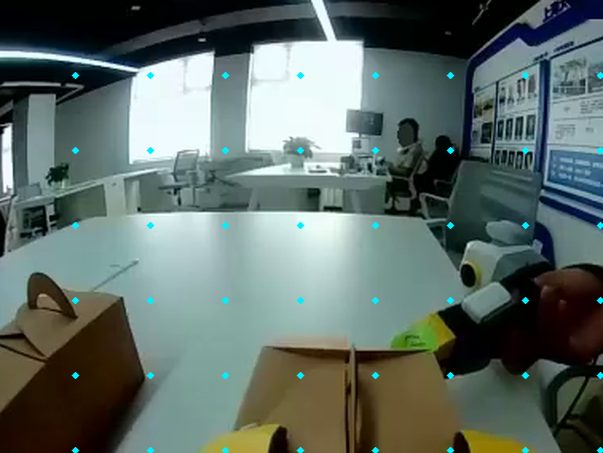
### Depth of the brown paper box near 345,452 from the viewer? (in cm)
9.5 centimeters

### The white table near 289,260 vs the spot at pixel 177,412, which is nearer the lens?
the spot at pixel 177,412

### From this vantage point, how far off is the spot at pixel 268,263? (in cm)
54.5 centimeters

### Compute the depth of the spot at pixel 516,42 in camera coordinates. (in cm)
204.4 centimeters

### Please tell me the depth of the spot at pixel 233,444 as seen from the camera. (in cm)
9.0 centimeters

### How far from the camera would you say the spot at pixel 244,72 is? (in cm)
424.2 centimeters

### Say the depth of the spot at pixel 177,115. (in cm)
450.8 centimeters

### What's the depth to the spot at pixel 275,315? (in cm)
37.8 centimeters

